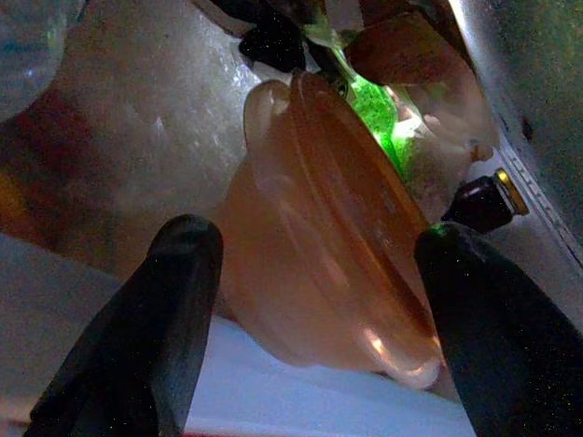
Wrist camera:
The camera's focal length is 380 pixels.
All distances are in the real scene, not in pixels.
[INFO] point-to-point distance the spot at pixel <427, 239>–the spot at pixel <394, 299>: 2.1 centimeters
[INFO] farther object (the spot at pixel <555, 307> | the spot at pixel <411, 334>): the spot at pixel <411, 334>
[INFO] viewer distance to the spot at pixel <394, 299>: 10.6 centimeters
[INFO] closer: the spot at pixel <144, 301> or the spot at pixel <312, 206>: the spot at pixel <144, 301>
